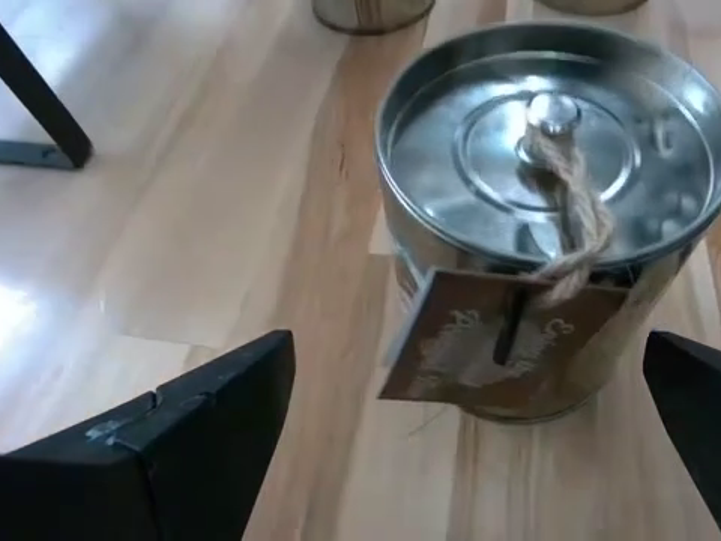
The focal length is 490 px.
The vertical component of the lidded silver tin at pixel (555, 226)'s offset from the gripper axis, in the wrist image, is 0.03 m up.
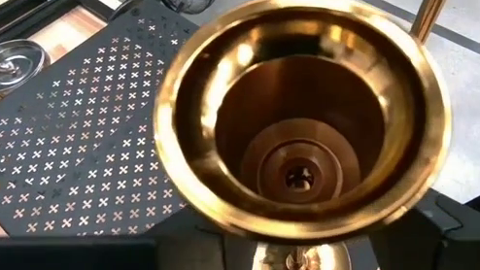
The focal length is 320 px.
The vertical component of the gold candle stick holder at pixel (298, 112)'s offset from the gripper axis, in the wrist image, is 0.02 m up.
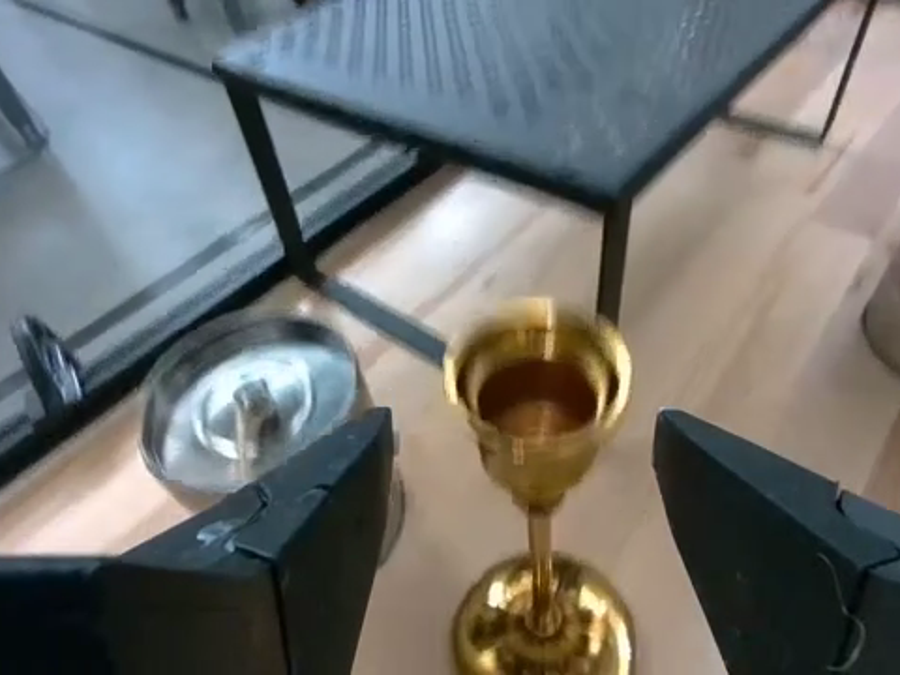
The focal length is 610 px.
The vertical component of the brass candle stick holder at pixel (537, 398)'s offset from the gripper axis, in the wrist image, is 0.01 m up.
